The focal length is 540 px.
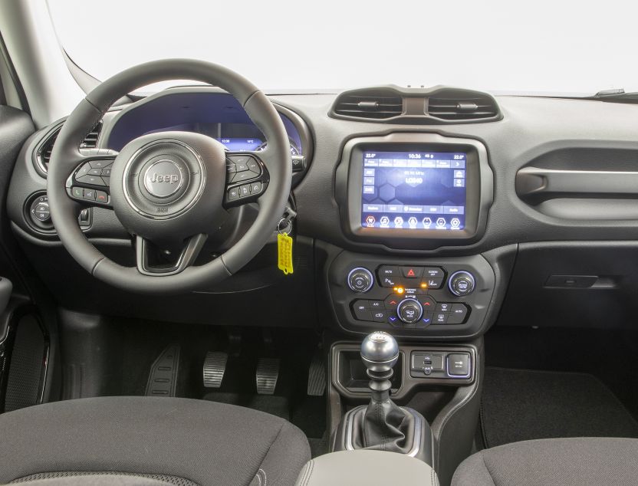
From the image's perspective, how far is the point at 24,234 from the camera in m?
1.45

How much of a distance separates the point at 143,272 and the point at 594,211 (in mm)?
1075

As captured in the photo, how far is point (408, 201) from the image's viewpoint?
1.31 m

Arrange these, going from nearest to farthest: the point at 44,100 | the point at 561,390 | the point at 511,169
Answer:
the point at 511,169 → the point at 44,100 → the point at 561,390

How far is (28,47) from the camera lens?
1529 mm

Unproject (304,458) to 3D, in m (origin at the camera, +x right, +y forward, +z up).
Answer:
(-0.03, 1.01, -0.40)

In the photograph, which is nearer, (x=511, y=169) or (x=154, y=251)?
(x=154, y=251)

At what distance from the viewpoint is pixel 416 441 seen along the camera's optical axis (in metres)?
1.17

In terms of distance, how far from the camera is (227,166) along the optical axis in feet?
3.40

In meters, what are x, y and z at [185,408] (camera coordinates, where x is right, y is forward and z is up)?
(-0.27, 1.08, -0.33)

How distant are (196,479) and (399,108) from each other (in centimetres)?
94

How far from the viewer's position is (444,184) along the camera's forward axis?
1293 mm

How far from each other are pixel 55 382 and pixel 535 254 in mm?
1472

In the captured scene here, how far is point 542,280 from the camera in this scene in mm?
1423

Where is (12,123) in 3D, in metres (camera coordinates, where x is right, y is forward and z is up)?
(-0.85, 1.50, 0.33)

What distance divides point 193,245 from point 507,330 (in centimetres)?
125

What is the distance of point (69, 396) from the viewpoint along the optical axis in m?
1.72

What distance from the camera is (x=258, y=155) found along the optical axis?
1.02 metres

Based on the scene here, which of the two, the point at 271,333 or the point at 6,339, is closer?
the point at 6,339

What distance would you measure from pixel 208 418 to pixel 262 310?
1.74 feet

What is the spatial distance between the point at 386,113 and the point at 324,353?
73 centimetres

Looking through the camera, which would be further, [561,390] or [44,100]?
[561,390]

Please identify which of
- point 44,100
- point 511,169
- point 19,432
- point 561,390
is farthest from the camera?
point 561,390
